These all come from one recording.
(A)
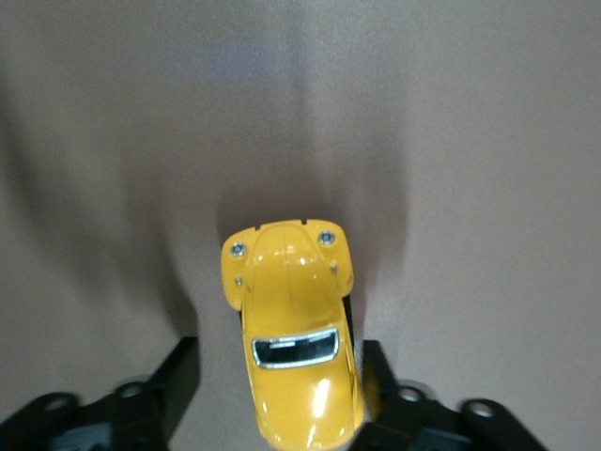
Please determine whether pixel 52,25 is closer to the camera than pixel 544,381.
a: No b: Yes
b
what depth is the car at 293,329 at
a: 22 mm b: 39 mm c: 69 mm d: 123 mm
d
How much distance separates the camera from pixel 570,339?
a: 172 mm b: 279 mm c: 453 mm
a
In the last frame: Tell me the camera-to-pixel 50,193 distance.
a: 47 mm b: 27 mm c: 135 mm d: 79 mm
c
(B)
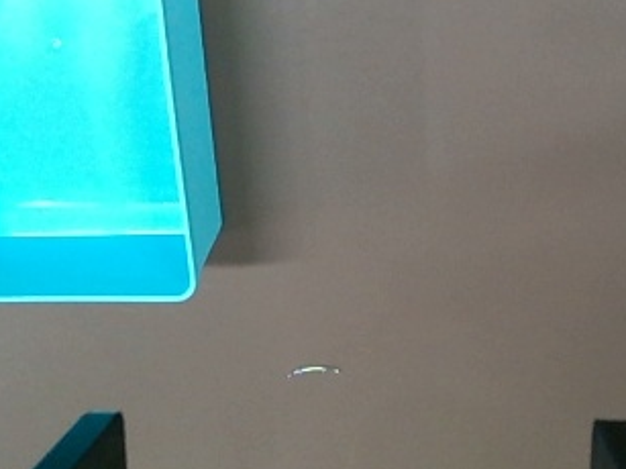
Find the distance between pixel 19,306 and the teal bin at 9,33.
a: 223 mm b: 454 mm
a
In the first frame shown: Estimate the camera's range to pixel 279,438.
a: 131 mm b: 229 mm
a
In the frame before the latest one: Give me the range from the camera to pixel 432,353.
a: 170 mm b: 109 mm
a
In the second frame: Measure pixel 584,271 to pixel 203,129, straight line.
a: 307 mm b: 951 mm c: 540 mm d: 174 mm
a
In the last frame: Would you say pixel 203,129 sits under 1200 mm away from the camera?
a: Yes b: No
a
